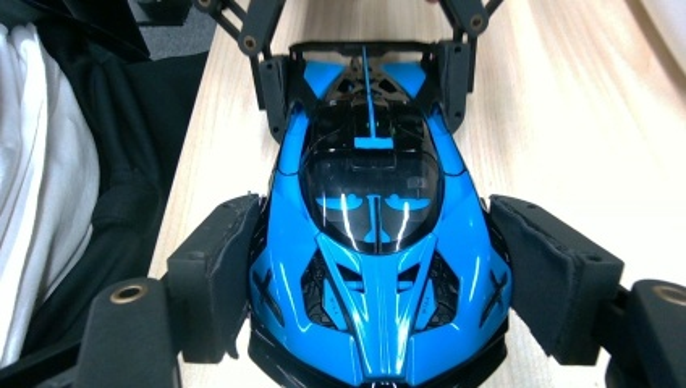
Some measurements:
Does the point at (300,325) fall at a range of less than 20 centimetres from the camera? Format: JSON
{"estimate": true}
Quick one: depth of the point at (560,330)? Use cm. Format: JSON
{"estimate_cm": 6.6}
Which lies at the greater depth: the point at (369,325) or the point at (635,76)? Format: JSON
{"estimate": "point at (635,76)"}
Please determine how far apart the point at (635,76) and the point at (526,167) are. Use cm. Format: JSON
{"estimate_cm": 8.4}
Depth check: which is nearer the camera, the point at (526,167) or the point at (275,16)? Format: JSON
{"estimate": "point at (275,16)"}
